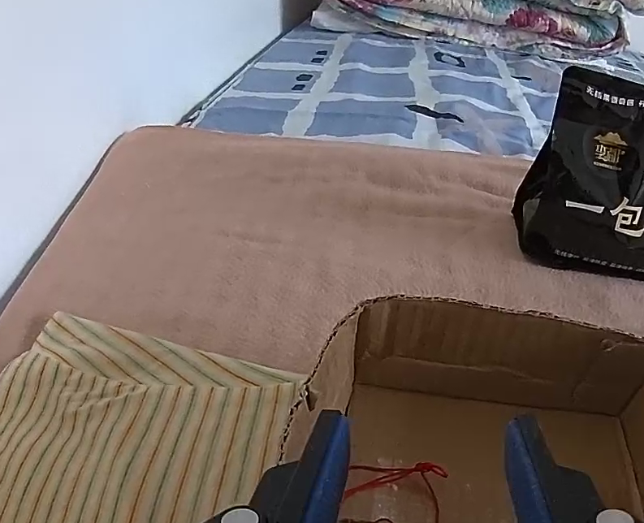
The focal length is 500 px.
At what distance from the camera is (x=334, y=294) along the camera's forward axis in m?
0.33

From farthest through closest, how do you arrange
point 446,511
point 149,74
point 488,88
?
point 488,88
point 149,74
point 446,511

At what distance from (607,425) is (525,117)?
0.50m

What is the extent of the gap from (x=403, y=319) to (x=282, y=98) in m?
0.51

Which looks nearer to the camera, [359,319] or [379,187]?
[359,319]

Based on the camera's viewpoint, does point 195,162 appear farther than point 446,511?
Yes

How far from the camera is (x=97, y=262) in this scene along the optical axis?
35.0 cm

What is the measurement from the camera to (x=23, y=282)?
0.34m

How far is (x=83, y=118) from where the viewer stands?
0.42 metres

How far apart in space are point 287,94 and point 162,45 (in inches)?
8.10

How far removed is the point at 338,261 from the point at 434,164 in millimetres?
172

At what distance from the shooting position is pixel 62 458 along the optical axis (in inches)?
8.76

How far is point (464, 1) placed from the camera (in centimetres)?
91.8

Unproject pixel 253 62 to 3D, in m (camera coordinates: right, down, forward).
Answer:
(-0.130, -0.345, 0.825)

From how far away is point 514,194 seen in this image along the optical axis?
432 mm

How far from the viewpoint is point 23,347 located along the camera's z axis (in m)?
0.28

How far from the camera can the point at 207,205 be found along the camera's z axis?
1.336 ft

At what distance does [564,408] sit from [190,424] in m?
0.20

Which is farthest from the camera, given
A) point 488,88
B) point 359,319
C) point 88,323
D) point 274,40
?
point 274,40

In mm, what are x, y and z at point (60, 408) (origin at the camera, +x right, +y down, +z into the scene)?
(-151, 77, 247)

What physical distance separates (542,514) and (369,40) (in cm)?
100.3

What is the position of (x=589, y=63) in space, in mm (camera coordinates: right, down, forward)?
(577, -463, 951)

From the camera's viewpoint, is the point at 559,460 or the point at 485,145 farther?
the point at 485,145
